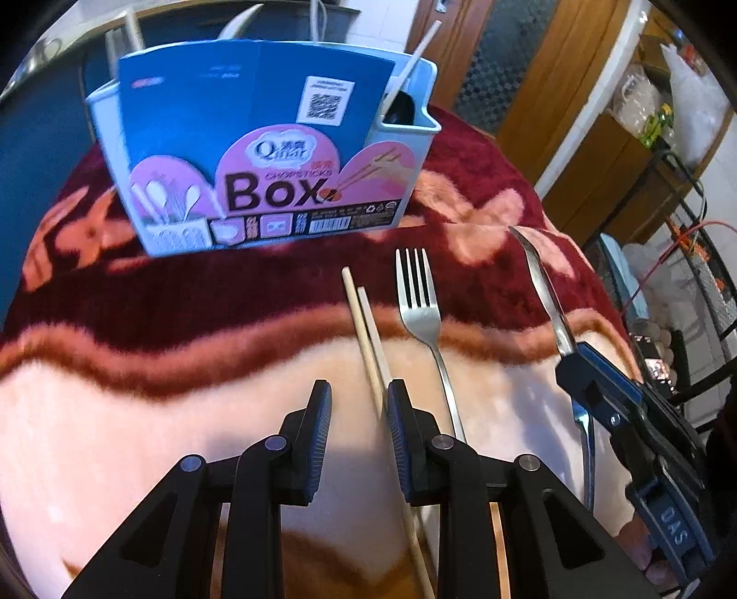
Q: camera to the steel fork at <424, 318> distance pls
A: approx. 6.1 inches
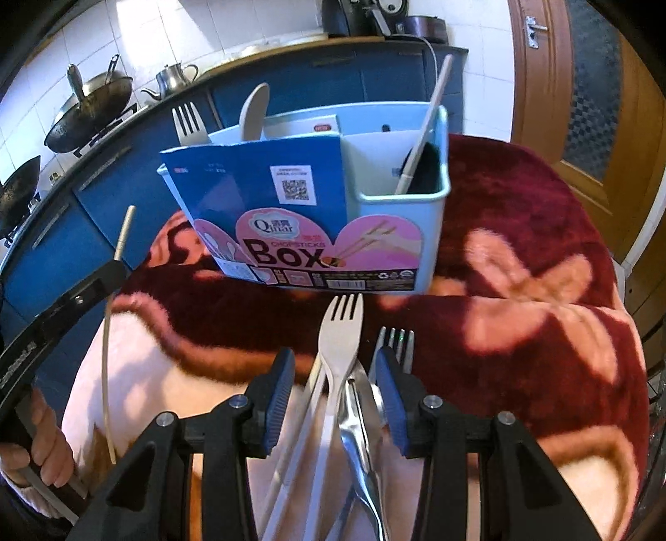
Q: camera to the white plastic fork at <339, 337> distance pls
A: approx. 5.8 inches
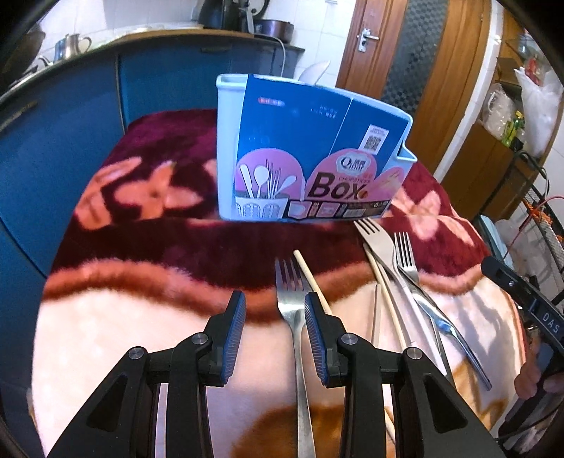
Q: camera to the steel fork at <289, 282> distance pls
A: approx. 6.0 inches
